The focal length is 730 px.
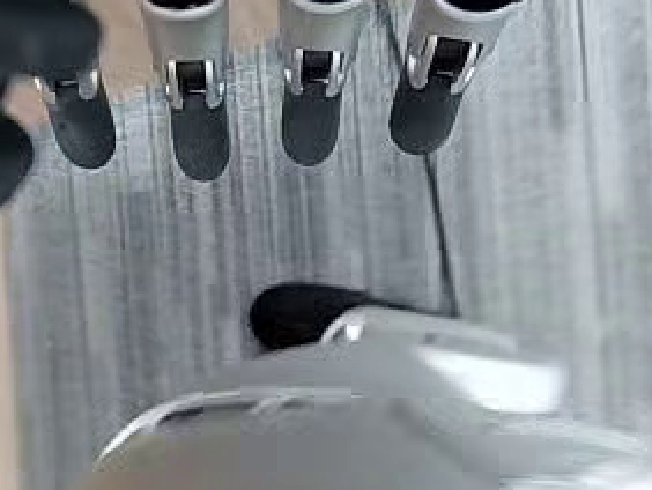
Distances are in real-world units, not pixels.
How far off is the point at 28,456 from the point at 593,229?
0.52 meters

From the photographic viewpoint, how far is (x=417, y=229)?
2.090 ft

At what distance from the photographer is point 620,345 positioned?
2.042ft

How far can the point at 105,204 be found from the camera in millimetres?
653

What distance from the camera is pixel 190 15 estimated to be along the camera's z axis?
5.75 inches

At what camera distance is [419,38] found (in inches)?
6.40

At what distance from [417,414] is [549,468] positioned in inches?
1.76

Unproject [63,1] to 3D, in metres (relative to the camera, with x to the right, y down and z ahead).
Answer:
(-0.024, -0.022, 0.065)

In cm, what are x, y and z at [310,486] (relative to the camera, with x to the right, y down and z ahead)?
(-0.2, 3.7, 11.1)

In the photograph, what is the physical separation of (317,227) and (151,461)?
1.730 ft

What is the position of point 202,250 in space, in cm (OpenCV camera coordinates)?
(-10.9, 0.5, 64.5)

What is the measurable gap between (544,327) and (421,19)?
1.660 feet

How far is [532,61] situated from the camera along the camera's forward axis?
2.115 ft

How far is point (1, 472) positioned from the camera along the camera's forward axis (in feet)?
1.97

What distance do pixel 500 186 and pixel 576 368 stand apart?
0.16 metres

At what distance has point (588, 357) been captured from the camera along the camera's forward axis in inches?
24.51

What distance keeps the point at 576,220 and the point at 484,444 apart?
496 mm

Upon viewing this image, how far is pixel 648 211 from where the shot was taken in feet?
2.07
